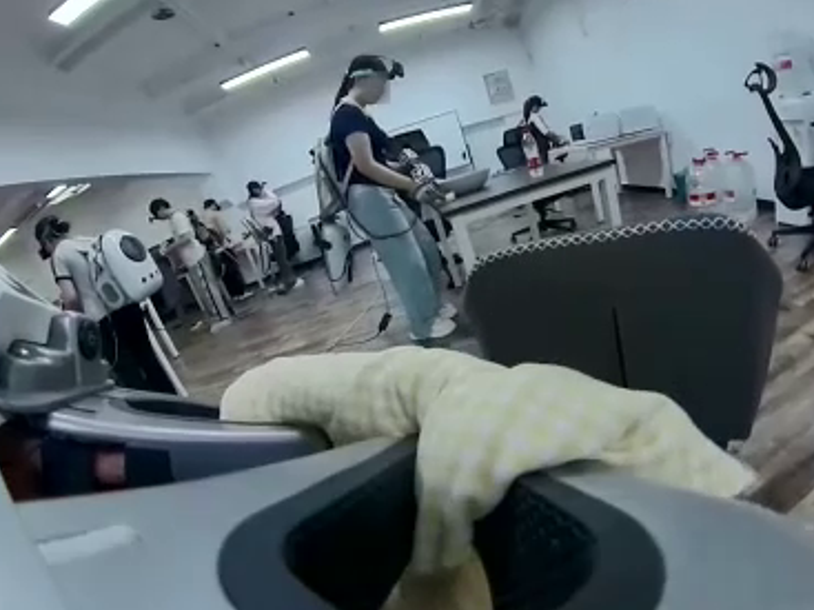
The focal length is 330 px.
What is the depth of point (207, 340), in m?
3.11
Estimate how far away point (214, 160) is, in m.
4.47
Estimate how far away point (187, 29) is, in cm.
260.7
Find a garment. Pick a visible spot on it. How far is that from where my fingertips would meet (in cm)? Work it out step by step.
Where the fingertips would meet: at (435, 433), depth ≈ 10.7 cm
Garment: at (407, 251), depth ≈ 168.9 cm
Forward = object depth − fingertip depth = 168.9 − 10.7 = 158.2 cm
Right of the fingertips ≈ -24.3 cm
Down from the fingertips ≈ -17.5 cm
Straight-line distance = √(forward² + right² + down²) = √(158.2² + (-24.3)² + (-17.5)²) = 161.0 cm
